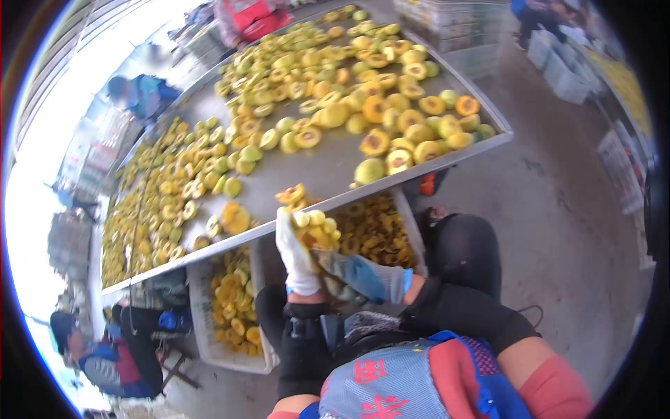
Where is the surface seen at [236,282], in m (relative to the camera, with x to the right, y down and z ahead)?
(-0.325, 0.252, 0.627)

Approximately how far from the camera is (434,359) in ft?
0.615

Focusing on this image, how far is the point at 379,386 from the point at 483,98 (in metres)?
0.602

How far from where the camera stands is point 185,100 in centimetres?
96.1

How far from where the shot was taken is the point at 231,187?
55.5 cm

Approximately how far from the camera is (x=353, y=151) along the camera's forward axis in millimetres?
499

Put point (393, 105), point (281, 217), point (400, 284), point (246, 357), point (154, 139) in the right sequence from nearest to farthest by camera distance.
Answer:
point (400, 284)
point (281, 217)
point (393, 105)
point (246, 357)
point (154, 139)

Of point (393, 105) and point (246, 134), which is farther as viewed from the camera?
point (246, 134)

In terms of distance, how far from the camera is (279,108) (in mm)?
646

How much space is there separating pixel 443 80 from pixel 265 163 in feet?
1.890

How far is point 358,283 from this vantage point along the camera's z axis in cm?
29.7

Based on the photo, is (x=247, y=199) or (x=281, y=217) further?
(x=247, y=199)

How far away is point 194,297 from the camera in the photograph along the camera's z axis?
0.659 meters

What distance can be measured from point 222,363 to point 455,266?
0.843 m

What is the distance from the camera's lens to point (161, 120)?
967 mm

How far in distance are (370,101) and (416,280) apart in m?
0.405

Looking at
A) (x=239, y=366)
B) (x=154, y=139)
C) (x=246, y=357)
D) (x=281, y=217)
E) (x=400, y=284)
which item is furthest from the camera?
(x=154, y=139)

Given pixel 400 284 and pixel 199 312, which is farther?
pixel 199 312

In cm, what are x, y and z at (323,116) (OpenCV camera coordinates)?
(-2.6, -22.8, 51.5)

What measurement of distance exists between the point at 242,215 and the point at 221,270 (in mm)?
467

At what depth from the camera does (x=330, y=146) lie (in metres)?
0.529

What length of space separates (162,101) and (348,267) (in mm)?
1709

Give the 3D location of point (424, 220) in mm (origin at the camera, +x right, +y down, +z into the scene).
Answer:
(351, 57, 788)
